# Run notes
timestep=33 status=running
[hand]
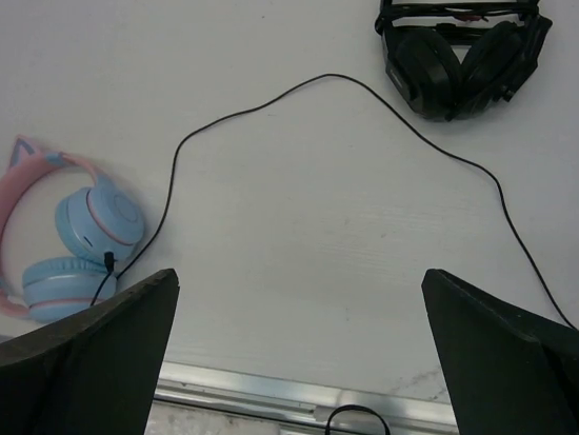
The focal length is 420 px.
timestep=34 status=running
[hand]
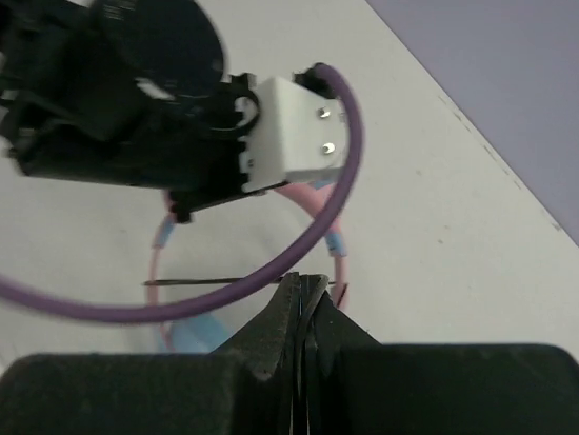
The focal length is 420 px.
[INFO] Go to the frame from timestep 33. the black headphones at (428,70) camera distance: 0.364 m.
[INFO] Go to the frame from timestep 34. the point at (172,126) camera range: 0.200 m.
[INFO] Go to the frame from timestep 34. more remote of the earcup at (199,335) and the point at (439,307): The point at (439,307).
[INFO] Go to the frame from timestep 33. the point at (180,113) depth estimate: 0.479 m.
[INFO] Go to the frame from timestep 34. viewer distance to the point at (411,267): 0.529 m.
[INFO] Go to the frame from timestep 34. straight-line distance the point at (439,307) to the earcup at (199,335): 0.297 m.
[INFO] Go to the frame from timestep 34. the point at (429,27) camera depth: 0.660 m.
